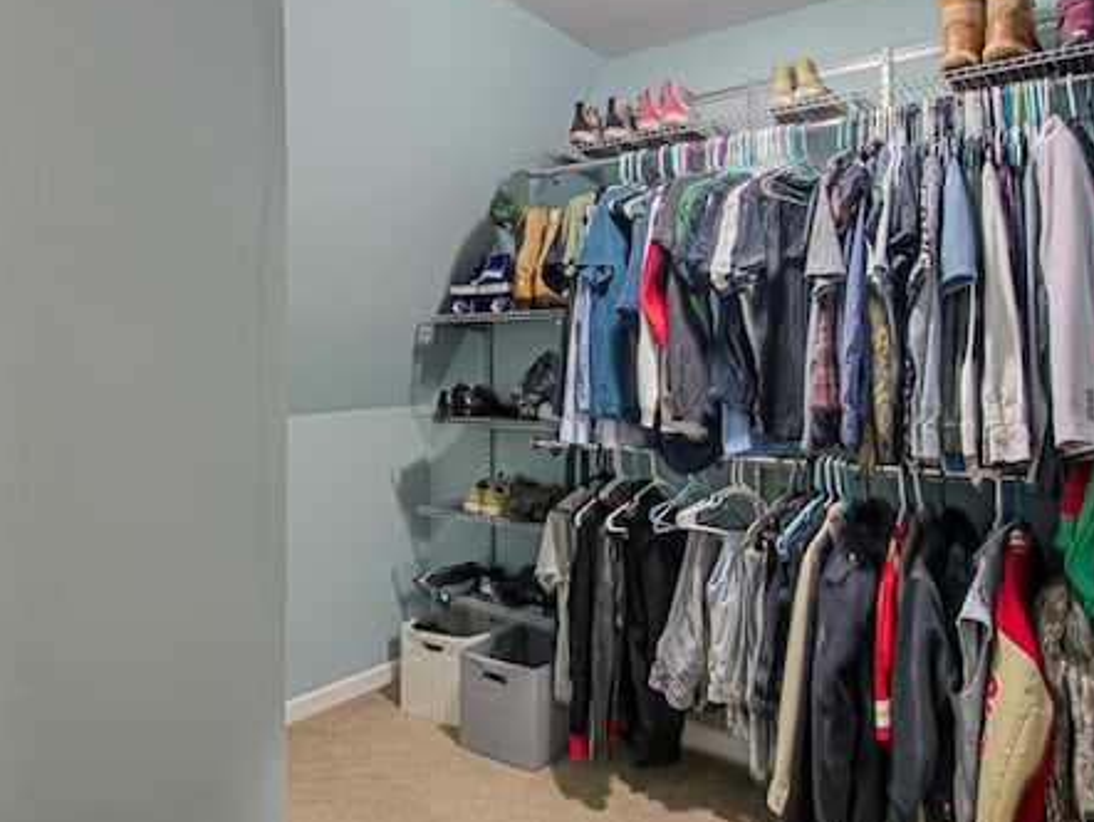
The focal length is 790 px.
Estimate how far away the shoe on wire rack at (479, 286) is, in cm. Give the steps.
Opposite edges: (445, 300), (513, 300)
Physical size ≈ 25.6 cm
Size in the image = 513 - 445 = 68 px
Distance from the camera = focal length * physical size / size in the image = 790 * 25.6 / 68 = 297.4 cm
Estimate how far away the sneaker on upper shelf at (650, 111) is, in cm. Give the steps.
Opposite edges: (644, 89), (650, 135)
Physical size ≈ 15.3 cm
Size in the image = sqrt((650 - 644)^2 + (135 - 89)^2) = 46 px
Distance from the camera = focal length * physical size / size in the image = 790 * 15.3 / 46 = 262.8 cm
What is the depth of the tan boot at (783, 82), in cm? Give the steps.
Opposite edges: (782, 61), (780, 107)
Physical size ≈ 13.7 cm
Size in the image = sqrt((782 - 780)^2 + (107 - 61)^2) = 46 px
Distance from the camera = focal length * physical size / size in the image = 790 * 13.7 / 46 = 235.3 cm
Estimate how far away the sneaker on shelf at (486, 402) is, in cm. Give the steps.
Opposite edges: (448, 406), (516, 409)
Physical size ≈ 26.8 cm
Size in the image = sqrt((516 - 448)^2 + (409 - 406)^2) = 68 px
Distance from the camera = focal length * physical size / size in the image = 790 * 26.8 / 68 = 311.4 cm
